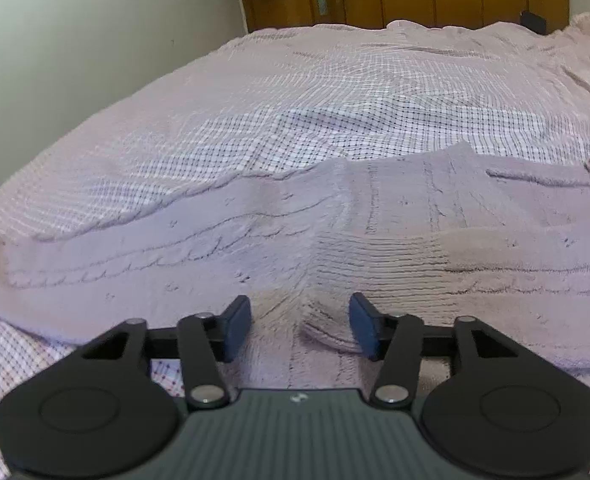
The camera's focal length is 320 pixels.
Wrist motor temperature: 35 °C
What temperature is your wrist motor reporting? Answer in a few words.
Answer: 35 °C
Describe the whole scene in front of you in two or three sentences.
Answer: A pale, fuzzy knitted garment lies spread out on a fabric surface with a fine checked pattern. Behind it are a plain pale wall and something brown and wooden-looking. My gripper's two fingers reach in from the bottom of the view.
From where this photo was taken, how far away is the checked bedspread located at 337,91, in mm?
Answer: 417 mm.
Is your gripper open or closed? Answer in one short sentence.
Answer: My gripper is open.
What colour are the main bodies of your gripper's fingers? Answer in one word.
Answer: Black
